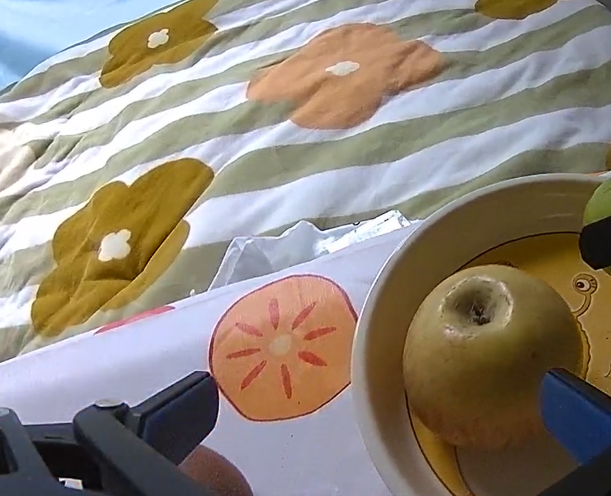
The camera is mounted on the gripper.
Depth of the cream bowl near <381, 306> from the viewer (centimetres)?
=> Its depth is about 22.3 cm.
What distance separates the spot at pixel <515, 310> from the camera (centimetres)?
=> Its depth is about 17.0 cm.
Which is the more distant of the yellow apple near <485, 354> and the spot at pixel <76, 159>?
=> The spot at pixel <76, 159> is deeper.
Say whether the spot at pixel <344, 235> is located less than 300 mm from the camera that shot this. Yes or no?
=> No.
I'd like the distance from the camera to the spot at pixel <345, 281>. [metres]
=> Estimated at 0.279 m.
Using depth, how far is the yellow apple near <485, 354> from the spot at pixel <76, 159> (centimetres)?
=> It's about 81.0 cm.
